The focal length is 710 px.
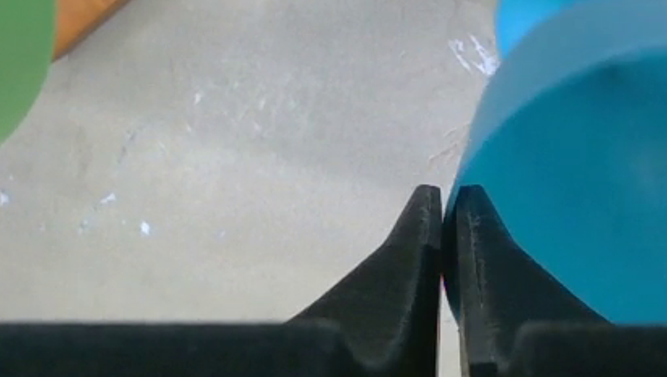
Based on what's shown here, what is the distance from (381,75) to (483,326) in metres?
0.229

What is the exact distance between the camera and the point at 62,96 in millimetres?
339

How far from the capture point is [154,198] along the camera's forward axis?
351mm

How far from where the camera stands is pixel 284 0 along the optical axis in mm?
293

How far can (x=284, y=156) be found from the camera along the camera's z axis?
325 millimetres

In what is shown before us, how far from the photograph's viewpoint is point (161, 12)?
30.9cm

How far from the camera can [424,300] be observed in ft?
0.283

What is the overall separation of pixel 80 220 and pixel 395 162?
0.160 metres

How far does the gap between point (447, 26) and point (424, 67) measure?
2.0 cm

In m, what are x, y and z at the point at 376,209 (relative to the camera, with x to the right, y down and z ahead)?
(0.020, 0.009, 0.325)

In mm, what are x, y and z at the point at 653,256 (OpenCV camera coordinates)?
(77, 17, 162)

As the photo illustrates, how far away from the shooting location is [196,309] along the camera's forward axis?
37.4cm

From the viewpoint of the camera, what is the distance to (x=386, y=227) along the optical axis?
1.075ft

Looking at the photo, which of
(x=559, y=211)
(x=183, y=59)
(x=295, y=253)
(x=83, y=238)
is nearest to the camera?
(x=559, y=211)

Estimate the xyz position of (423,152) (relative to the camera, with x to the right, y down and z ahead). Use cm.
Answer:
(4.0, -1.6, 30.7)

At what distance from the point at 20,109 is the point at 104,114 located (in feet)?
0.655

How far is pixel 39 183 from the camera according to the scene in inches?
14.31

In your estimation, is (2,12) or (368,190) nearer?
(2,12)

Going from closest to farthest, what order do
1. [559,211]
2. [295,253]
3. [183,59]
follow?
[559,211], [183,59], [295,253]

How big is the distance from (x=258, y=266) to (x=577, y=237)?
0.686 feet

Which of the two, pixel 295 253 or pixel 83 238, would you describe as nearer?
pixel 295 253

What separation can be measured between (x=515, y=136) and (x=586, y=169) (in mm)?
20

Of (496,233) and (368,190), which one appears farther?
(368,190)
